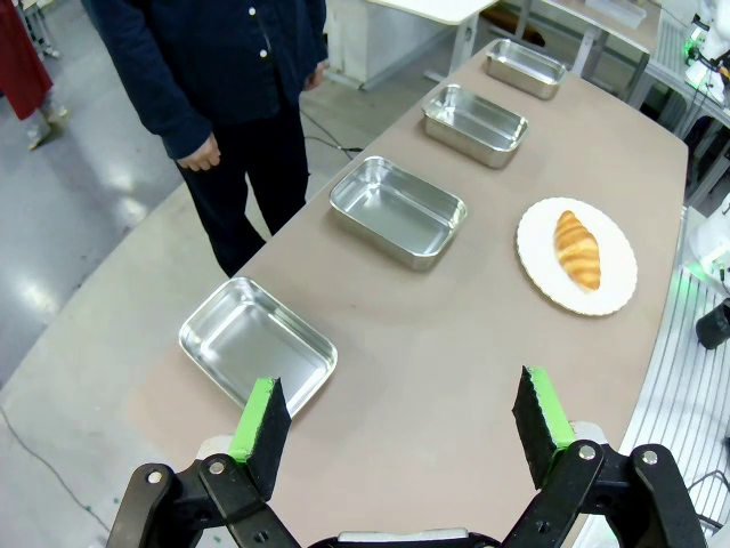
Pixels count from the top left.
Q: Find the distance between the white plate located at (x=534, y=246) and the camera. Measure in centimetres. Digits only.
A: 61.4
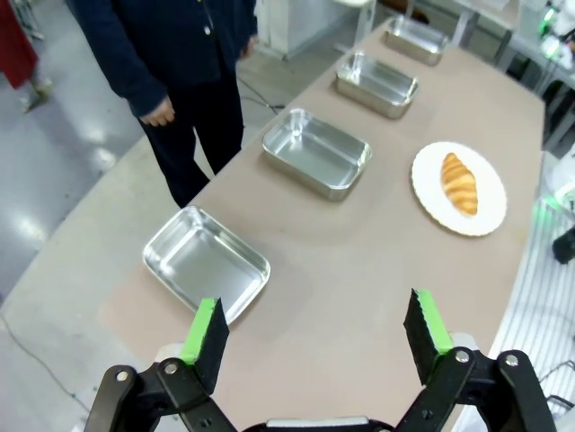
Q: Find the distance between the beige table located at (x=359, y=298) and the camera. Measure in centimetres. Digits only.
A: 50.9
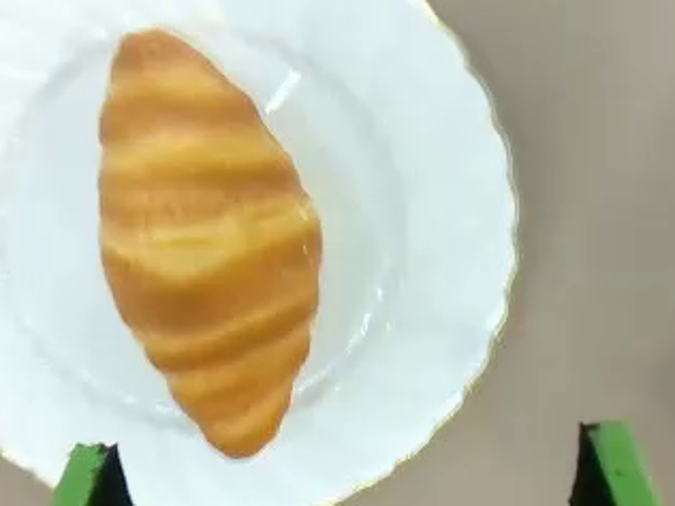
Q: Find the distance between the point at (x=377, y=398) and the camera. Measure in centimetres. Digits only.
A: 27.6
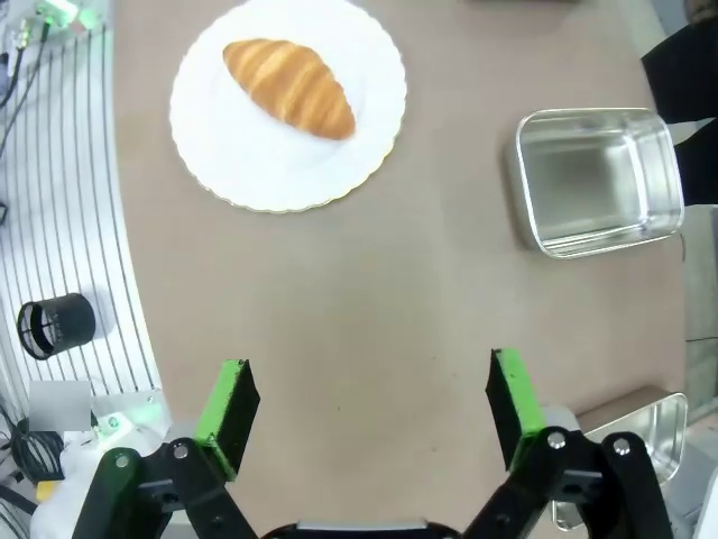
Q: Find the distance between the bread located at (x=290, y=87) and the camera. Measure in centimetres. Digits only.
A: 31.6
